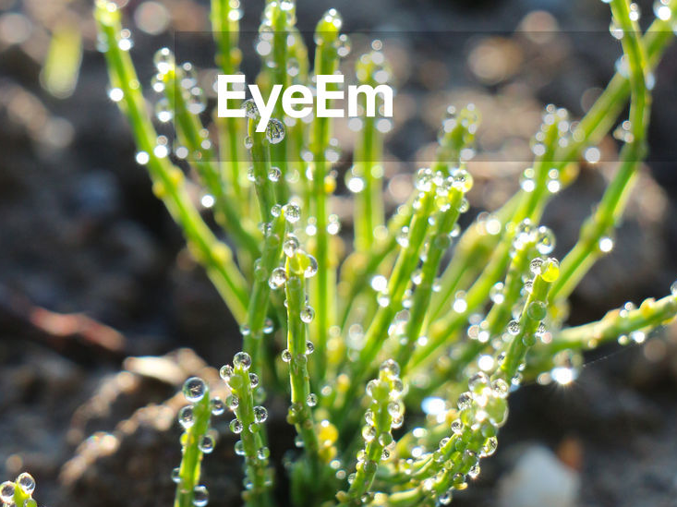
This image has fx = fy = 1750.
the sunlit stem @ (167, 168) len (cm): 3.2
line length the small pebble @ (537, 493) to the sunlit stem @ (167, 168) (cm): 4.9
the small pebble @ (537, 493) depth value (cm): 17.1
